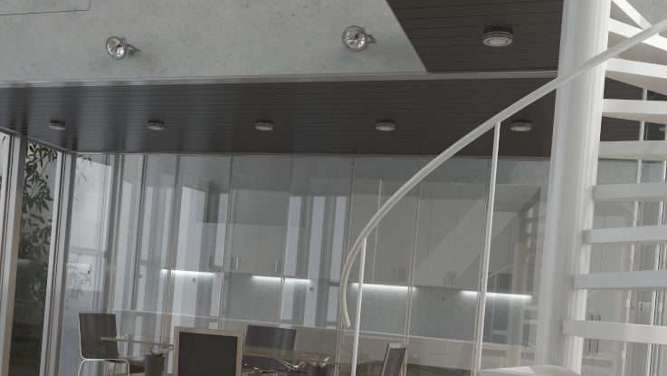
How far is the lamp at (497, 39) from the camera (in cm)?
431.1
